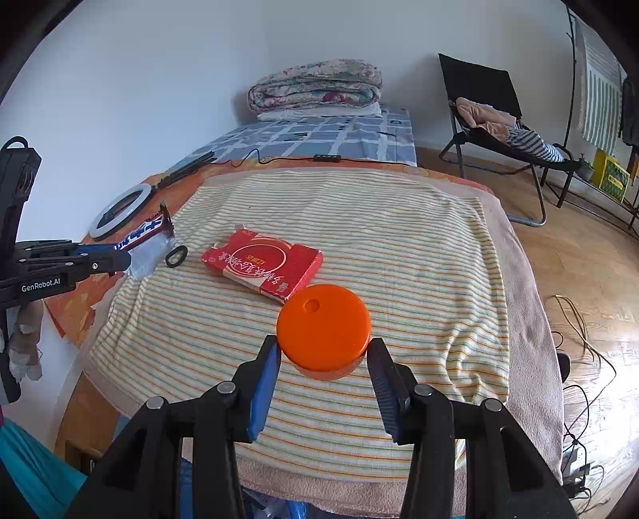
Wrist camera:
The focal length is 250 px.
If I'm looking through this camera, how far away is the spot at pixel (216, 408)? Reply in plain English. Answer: The distance from the camera to the spot at pixel (216, 408) is 0.063 m.
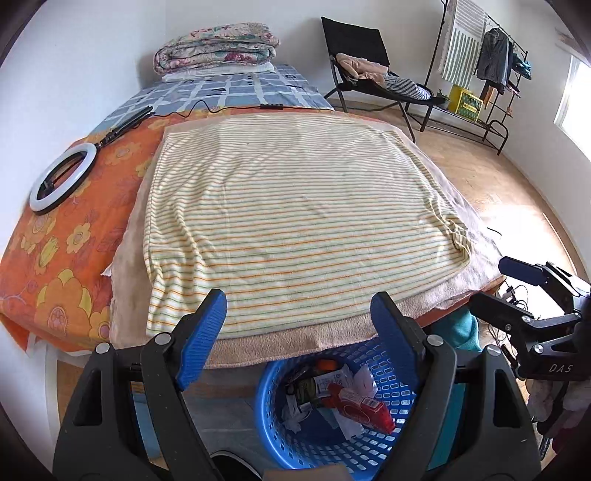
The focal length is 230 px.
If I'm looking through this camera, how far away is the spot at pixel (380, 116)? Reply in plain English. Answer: The distance from the camera to the spot at pixel (380, 116) is 1.623 m.
